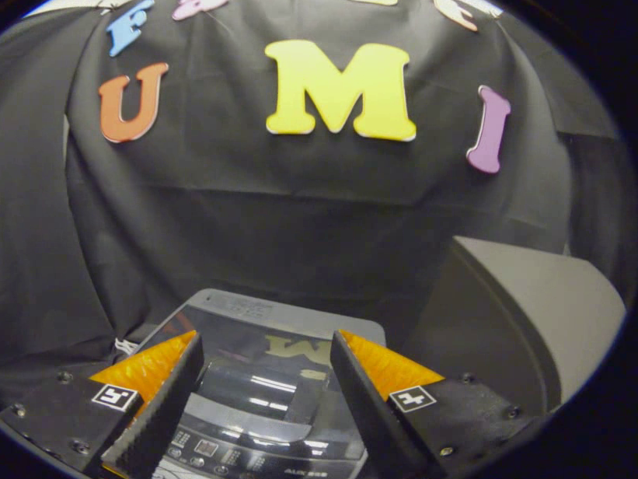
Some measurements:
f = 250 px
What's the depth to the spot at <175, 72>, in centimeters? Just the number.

47.8

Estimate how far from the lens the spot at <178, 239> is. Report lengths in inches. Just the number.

27.4

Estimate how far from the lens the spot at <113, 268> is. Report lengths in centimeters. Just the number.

75.0

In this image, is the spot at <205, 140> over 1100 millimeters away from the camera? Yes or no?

No

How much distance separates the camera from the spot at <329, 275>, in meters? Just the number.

0.705

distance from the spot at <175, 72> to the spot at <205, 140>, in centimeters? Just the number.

29.7

